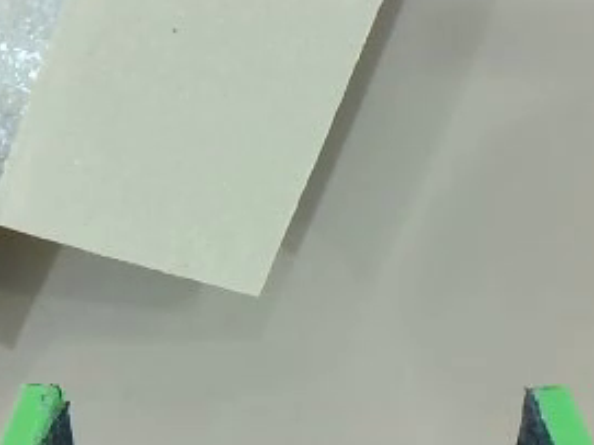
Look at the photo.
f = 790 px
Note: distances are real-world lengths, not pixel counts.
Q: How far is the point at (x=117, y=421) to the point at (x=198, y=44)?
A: 0.228 m
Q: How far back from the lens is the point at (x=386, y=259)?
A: 0.413 m
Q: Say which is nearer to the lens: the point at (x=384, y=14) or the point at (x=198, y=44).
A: The point at (x=198, y=44)
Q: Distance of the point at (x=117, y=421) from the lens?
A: 0.432 m
